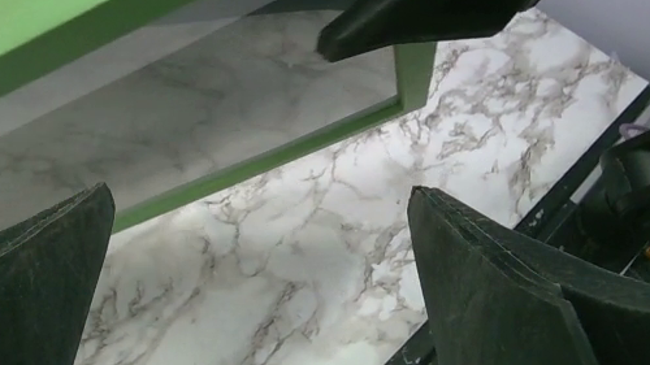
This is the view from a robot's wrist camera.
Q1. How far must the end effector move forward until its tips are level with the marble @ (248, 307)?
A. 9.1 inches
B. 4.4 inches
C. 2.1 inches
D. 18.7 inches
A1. B. 4.4 inches

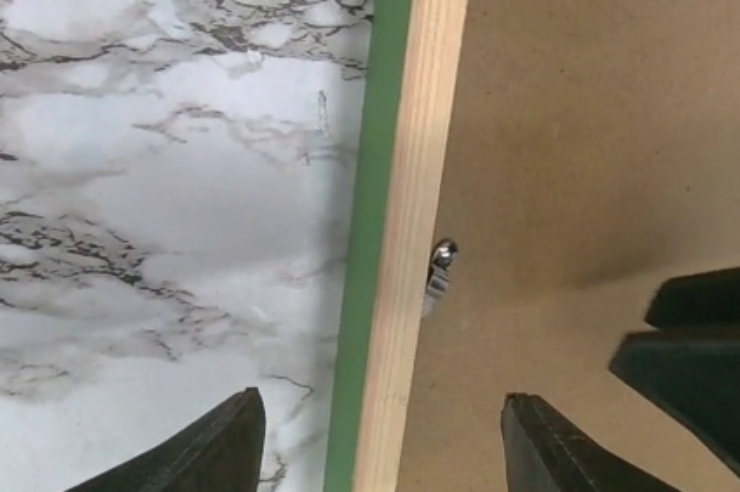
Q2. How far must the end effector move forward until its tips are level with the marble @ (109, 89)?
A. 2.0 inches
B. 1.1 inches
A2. A. 2.0 inches

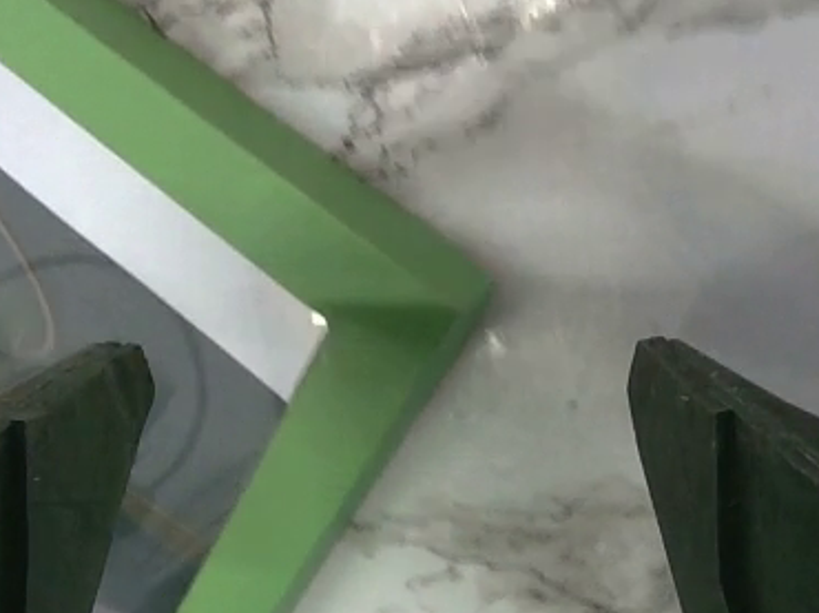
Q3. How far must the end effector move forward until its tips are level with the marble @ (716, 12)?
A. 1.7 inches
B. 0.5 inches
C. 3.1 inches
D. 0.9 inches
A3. A. 1.7 inches

